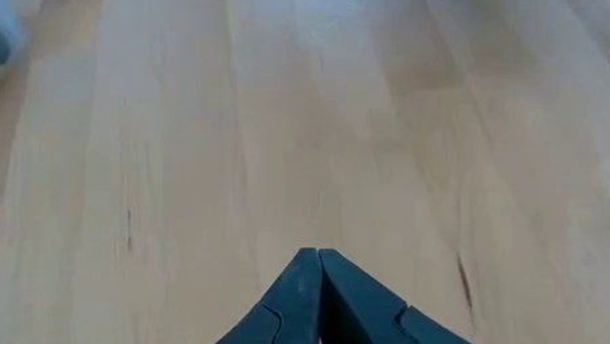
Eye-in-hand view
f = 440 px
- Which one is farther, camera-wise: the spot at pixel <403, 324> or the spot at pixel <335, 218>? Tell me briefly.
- Looks like the spot at pixel <335, 218>.
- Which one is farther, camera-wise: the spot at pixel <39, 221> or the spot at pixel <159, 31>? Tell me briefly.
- Looks like the spot at pixel <159, 31>.
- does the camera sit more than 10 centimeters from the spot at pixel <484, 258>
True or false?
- true
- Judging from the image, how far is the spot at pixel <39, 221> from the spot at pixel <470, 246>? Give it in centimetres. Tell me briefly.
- Roughly 22.6 centimeters in a straight line.
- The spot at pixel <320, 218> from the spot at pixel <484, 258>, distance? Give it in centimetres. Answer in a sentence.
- I'd say 8.3 centimeters.
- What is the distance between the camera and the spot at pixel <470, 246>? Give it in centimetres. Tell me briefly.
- Somewhere near 22.4 centimeters.
